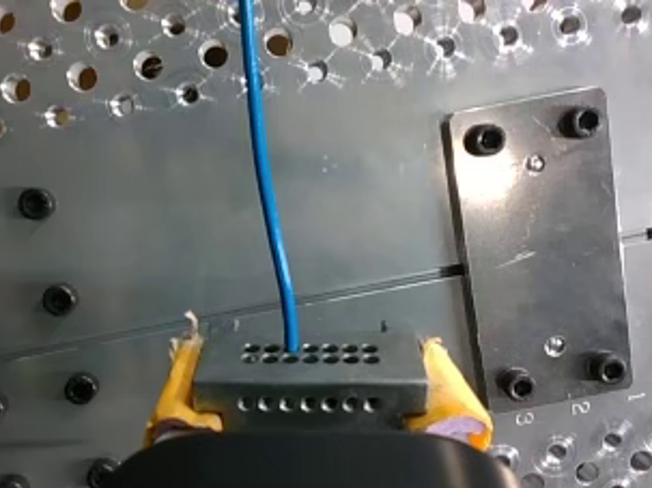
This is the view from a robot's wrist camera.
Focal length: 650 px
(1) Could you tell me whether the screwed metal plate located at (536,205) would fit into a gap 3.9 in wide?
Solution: yes
